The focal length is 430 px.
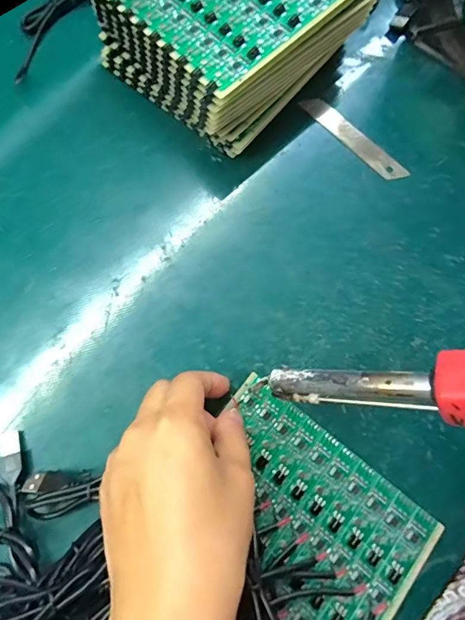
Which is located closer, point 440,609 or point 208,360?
point 208,360

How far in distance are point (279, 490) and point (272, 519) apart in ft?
0.055

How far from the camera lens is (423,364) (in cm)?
29.3

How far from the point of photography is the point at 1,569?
25.9cm

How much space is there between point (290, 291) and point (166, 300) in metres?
0.088

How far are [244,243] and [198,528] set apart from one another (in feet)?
0.611

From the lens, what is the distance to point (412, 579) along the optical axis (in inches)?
10.41

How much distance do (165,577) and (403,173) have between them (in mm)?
302

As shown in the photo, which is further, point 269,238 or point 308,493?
point 269,238

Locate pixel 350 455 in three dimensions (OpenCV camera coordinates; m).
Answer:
(0.073, 0.090, 0.279)

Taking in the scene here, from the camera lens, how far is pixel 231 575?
0.622ft

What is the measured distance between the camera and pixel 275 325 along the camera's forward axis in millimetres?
296

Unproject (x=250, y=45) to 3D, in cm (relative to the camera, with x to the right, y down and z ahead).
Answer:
(1.1, -17.3, 26.3)

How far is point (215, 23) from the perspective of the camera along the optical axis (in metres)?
0.266

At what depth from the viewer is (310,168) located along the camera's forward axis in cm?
32.4

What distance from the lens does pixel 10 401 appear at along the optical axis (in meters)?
0.280

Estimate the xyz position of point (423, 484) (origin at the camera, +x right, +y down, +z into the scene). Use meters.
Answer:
(0.116, 0.106, 0.278)

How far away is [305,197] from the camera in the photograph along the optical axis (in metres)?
0.319

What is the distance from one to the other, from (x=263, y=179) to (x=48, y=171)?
166 mm

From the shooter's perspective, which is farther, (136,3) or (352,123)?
(352,123)

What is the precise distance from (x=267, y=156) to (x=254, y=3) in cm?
10.2
